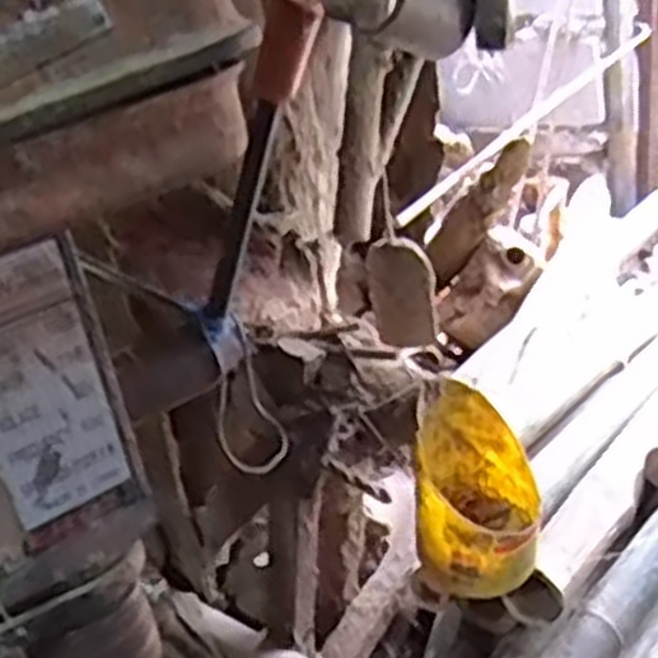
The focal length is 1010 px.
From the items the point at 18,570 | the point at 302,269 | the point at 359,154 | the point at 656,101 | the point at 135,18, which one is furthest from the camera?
the point at 656,101

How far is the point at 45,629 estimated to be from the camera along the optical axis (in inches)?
12.70

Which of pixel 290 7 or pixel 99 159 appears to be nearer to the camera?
pixel 99 159

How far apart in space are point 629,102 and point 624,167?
0.476 feet

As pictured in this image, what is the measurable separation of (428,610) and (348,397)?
30.3 centimetres

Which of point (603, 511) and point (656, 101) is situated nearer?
point (603, 511)

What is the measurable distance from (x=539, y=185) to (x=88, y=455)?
6.165ft

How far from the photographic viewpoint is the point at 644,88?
2.159 metres

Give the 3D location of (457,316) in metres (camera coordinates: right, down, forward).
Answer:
(0.190, -0.019, 1.475)

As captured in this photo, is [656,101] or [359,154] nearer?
[359,154]

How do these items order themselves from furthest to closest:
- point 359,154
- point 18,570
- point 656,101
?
point 656,101, point 359,154, point 18,570

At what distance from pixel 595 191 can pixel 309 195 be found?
0.912 meters

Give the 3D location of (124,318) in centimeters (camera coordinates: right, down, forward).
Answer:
(-16.1, -0.8, 83.0)

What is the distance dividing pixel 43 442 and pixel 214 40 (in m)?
0.127

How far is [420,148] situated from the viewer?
1.464m

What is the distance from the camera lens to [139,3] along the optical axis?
242 mm

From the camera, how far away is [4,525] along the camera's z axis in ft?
0.987

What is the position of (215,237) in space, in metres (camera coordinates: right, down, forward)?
(-0.089, -0.074, 0.826)

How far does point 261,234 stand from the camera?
32.68 inches

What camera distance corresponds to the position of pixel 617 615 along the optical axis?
0.844m

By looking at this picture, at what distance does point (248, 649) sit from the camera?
87.1cm

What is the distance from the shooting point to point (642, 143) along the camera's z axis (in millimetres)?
2194

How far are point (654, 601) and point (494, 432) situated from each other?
0.262 m
